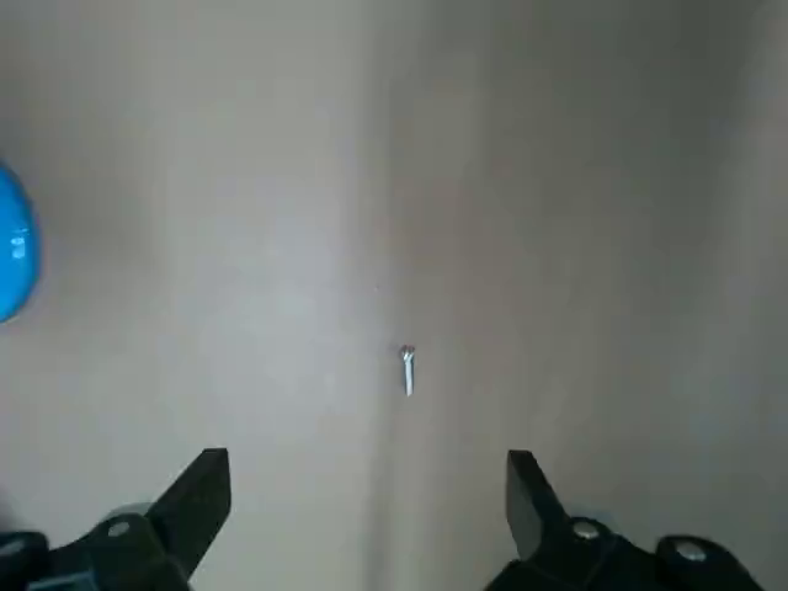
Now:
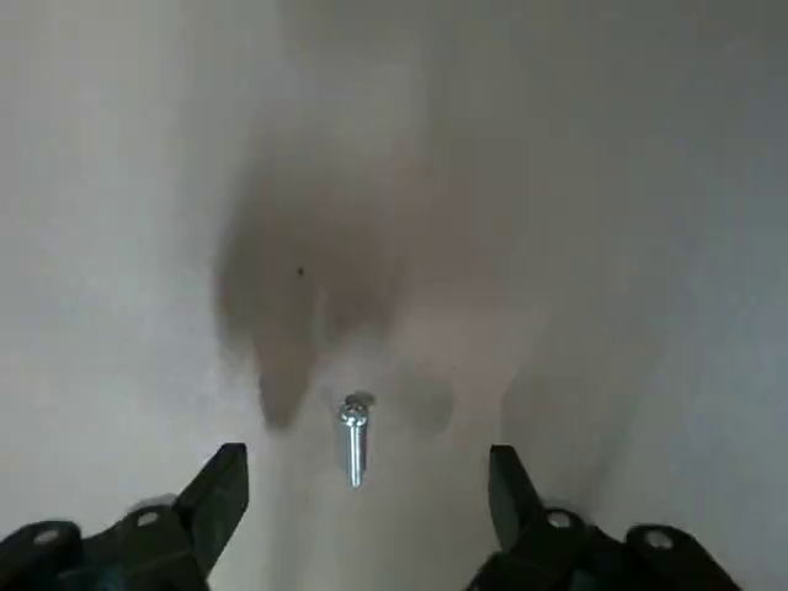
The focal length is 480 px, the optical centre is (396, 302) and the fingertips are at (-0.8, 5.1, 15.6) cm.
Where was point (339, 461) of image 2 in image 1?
[398, 382]
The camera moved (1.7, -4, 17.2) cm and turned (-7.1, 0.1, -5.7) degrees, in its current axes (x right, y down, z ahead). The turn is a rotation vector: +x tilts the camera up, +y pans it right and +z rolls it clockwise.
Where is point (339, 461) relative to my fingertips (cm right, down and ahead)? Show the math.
In image 1: (398, 382)
Lens distortion: small
With the camera's turn undone = (398, 382) rotated by (7.1, -0.1, 5.7) degrees = (392, 322)
Disparity in y = 322 - 461 = -139 px
Pixels from centre = 322 - 302 = 20 px
Depth = (focal length * move down - pixels from centre * move ahead) / disparity = (480 * (-4) - 20 * 17.2) / (-139) = (-1920 - 344) / (-139) = -2264 / (-139) = 16.3 cm
Right of the camera = (x - centre x) * depth / focal length = (339 - 396) * 16.3 / 480 = -1.9 cm
Down from the camera = (y - centre y) * depth / focal length = (461 - 302) * 16.3 / 480 = 5.4 cm
Offset = (right, down, depth) - fingertips = (-1.9, 5.4, 16.3) - (-0.8, 5.1, 15.6) = (-1.1, 0.3, 0.7) cm
Would the fingertips close on that exact spot? maybe
